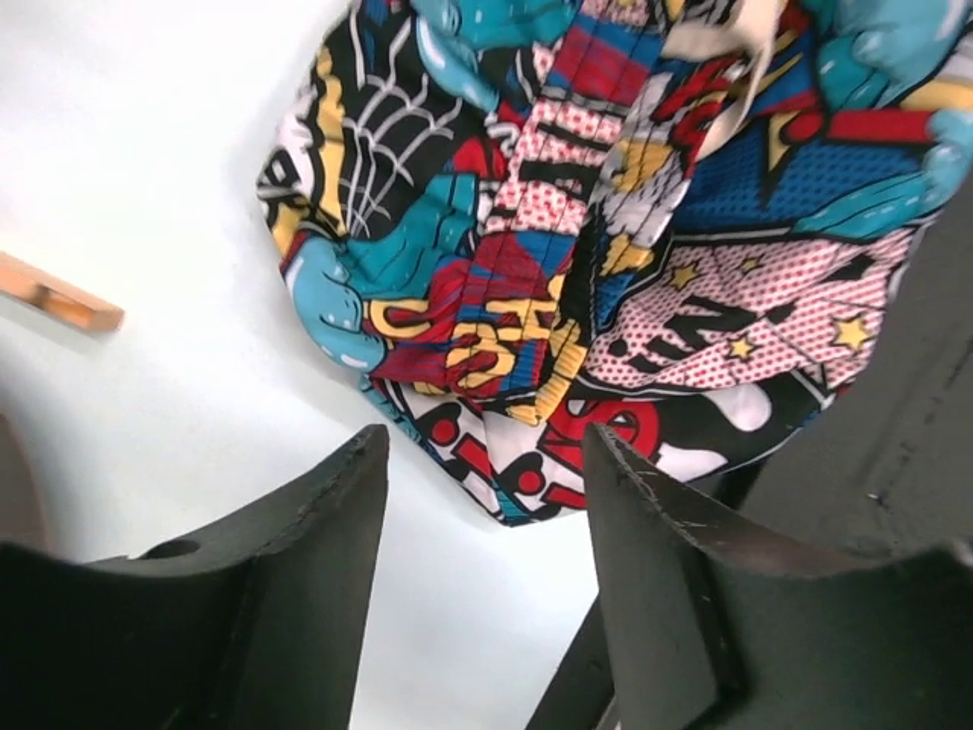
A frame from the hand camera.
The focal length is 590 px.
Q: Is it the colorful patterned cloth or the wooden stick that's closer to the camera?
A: The colorful patterned cloth.
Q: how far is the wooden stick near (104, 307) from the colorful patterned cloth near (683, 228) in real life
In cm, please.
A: About 28.6 cm.
